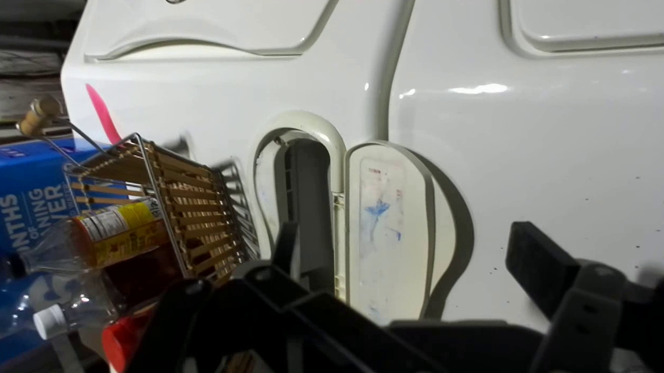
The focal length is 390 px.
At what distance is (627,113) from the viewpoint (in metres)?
0.22

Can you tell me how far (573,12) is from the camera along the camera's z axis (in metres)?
0.24

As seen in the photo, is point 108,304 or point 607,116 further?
point 108,304

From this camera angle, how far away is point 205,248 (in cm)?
43.5

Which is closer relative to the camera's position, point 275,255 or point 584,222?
point 275,255

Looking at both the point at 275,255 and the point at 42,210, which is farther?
the point at 42,210

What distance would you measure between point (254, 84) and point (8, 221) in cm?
43.0

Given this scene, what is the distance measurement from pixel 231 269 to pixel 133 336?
0.513 ft

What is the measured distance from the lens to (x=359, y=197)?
1.147 feet

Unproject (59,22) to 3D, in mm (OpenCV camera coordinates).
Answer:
(-1114, -674, 1603)

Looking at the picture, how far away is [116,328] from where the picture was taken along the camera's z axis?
0.49 meters

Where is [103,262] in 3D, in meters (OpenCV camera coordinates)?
(-0.281, 0.094, 0.480)

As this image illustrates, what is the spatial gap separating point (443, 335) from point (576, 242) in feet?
0.70

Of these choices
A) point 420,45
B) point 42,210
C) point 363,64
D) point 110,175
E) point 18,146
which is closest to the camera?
point 420,45

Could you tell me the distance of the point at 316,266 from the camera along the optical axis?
48.6 centimetres

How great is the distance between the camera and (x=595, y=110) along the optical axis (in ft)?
0.76

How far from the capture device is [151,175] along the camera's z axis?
382 millimetres

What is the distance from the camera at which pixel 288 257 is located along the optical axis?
0.421 ft

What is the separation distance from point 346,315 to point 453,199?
23.4cm

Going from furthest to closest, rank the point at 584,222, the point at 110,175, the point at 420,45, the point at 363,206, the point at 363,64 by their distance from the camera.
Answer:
the point at 110,175 > the point at 363,206 > the point at 363,64 > the point at 420,45 > the point at 584,222

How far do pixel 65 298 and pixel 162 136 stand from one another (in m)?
0.24

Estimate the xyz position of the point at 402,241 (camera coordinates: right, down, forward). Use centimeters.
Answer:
(5.9, 4.7, 32.8)

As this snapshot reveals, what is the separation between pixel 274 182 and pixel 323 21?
0.17 meters
